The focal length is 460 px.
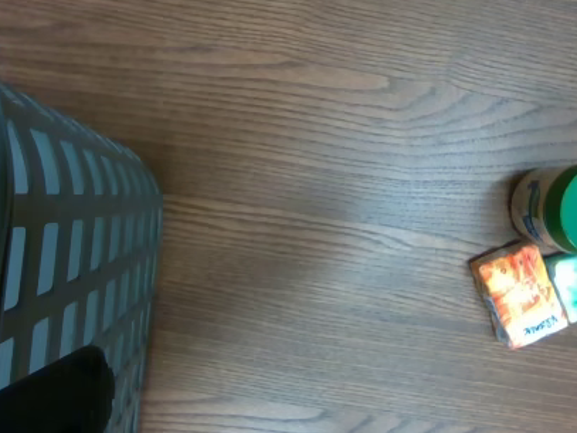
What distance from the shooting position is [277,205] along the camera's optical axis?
0.385 meters

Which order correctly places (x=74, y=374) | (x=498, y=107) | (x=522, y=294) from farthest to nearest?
(x=498, y=107) > (x=522, y=294) > (x=74, y=374)

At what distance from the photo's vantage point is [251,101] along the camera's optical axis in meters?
0.382

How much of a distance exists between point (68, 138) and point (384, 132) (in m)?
0.243

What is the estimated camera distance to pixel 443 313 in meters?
0.381

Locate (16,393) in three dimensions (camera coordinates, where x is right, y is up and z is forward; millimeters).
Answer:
(-43, -28, 79)

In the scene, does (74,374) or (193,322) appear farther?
(193,322)

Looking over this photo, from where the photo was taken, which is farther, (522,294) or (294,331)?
(294,331)

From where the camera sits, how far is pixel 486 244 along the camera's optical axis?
37.5 cm

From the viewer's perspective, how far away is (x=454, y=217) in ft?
1.232

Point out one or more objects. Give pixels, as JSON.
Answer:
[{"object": "dark mesh basket", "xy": [77, 269]}]

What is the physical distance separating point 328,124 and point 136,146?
15.6 centimetres

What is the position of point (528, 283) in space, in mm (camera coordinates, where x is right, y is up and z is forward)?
(189, -53, 343)

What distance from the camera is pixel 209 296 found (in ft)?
1.292

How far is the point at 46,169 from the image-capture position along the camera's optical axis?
6.91 inches

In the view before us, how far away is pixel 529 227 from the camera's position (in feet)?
1.113

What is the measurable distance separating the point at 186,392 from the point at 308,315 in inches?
4.76

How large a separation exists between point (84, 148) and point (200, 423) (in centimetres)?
27.3
